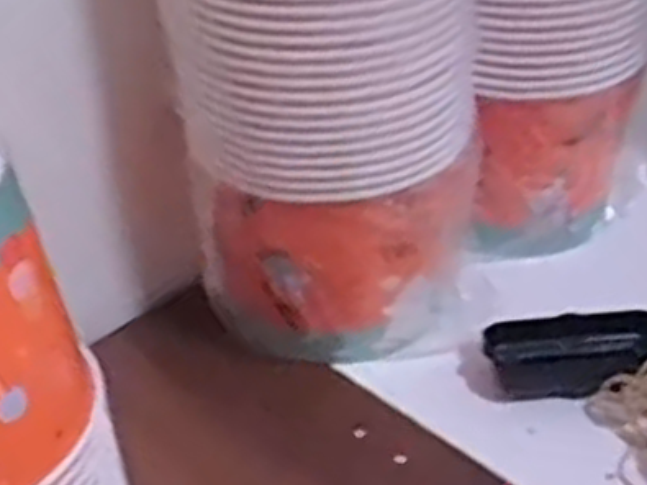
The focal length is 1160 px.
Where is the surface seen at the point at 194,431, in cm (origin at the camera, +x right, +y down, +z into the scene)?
(-7.5, 10.9, 66.9)

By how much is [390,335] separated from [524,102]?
0.163 meters

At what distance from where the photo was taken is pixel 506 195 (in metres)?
0.760

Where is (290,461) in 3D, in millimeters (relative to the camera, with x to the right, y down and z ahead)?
(-19, 124, 658)

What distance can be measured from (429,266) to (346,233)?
74 mm

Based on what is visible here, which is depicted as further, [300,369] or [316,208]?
[300,369]

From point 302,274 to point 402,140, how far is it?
97 mm

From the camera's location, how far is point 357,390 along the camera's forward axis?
2.297 ft

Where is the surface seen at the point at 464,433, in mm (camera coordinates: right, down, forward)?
(82, 111, 673)

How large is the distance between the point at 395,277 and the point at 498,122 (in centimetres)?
12.0

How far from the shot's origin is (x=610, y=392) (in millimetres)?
672

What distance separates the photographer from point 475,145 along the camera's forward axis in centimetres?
71.6

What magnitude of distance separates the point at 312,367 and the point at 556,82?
22.8cm

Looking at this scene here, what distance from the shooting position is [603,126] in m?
0.741

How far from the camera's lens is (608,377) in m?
0.675

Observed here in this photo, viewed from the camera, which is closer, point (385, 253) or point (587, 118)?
point (385, 253)

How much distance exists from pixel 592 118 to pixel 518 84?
0.063 meters

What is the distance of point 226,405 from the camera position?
0.687m

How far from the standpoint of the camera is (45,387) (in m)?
0.518

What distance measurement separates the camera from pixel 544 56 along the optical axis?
69.9cm

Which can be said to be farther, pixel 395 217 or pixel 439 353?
pixel 439 353
